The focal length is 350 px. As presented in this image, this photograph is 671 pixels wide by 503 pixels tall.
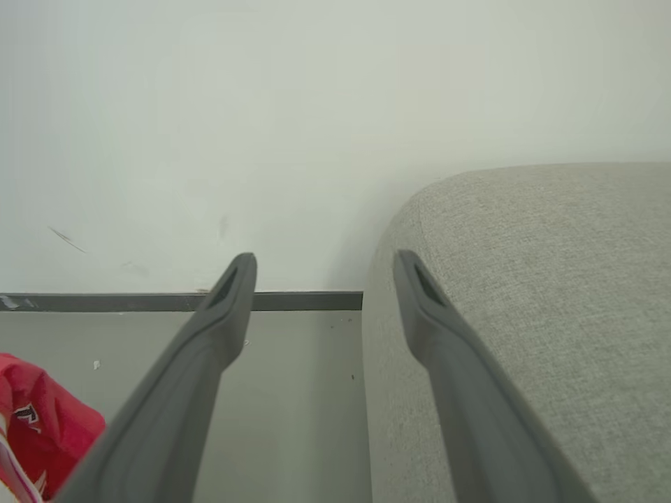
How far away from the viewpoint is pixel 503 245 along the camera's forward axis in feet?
0.730

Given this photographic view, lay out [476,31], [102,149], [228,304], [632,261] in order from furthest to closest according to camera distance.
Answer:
[102,149] → [476,31] → [632,261] → [228,304]

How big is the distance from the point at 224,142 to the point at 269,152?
56 millimetres

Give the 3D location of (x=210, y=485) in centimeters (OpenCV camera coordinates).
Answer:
(-15.6, 29.5, 41.8)

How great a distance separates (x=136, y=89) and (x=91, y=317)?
1.499ft

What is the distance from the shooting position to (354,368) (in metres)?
0.546

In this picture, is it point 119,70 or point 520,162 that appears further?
point 520,162

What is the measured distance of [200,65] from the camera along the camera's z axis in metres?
0.349

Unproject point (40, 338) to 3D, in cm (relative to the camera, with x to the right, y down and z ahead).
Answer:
(-53.1, 15.8, 57.0)

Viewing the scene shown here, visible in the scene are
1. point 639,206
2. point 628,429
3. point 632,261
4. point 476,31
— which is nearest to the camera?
point 628,429

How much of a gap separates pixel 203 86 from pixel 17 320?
0.603m

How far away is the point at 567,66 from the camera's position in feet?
1.171

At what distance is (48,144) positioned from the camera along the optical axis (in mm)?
401

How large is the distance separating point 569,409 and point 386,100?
328 millimetres

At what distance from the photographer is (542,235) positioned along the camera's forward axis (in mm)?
220

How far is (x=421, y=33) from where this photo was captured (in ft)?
1.099

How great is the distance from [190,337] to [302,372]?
1.620 ft

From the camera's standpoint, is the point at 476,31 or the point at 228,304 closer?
the point at 228,304

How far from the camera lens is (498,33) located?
0.336 m

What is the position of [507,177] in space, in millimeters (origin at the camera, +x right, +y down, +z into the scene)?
(141, -61, 295)

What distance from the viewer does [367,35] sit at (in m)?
0.335

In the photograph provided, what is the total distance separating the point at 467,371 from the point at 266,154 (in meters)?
0.395

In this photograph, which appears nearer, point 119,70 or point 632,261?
point 632,261
